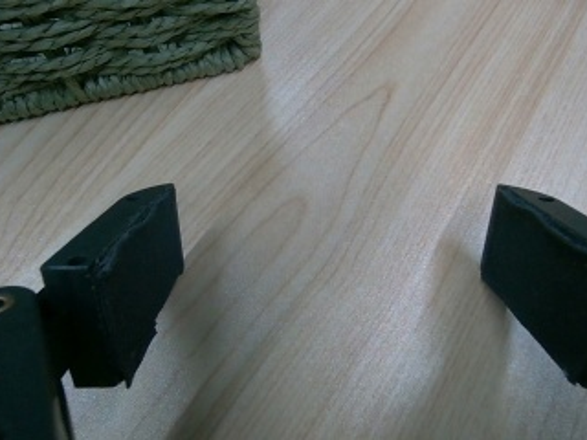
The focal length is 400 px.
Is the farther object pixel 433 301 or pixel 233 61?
pixel 233 61

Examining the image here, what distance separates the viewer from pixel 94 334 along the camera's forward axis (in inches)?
2.55

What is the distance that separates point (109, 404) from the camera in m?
0.091

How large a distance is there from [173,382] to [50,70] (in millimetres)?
92

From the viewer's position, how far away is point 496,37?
137 mm

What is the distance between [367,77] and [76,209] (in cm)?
9.7

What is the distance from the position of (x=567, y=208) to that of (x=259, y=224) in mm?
71

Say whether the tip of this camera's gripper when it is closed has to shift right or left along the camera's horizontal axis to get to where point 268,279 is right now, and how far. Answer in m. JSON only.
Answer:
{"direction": "left", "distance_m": 0.019}

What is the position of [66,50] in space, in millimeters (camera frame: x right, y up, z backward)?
(-63, 47, -112)

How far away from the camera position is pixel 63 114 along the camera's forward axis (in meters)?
0.125

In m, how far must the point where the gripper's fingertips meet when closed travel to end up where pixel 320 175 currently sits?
0.016

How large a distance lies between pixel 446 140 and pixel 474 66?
0.033 meters

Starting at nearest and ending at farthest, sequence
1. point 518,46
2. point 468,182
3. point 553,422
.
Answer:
point 553,422 → point 468,182 → point 518,46

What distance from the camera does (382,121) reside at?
0.122 m

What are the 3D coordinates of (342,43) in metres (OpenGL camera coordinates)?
(0.017, 0.061, -0.136)

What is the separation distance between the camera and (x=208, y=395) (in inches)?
3.61

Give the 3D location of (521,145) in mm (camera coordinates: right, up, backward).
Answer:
(69, 23, -118)

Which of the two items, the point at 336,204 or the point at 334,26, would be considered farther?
the point at 334,26

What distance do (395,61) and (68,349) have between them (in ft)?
0.402

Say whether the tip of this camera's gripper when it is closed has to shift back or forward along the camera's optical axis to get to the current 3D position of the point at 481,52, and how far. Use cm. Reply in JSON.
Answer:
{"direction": "forward", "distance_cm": 2.3}

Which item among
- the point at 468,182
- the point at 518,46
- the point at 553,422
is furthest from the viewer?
the point at 518,46

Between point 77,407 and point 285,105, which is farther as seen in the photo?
point 285,105

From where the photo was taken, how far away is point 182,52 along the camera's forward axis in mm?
120

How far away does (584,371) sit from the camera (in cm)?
6.6

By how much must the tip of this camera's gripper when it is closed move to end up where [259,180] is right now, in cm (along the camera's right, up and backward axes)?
(-2.3, 1.3, -0.3)

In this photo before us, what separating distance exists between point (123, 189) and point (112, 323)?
5.8 cm

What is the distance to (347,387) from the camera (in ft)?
0.301
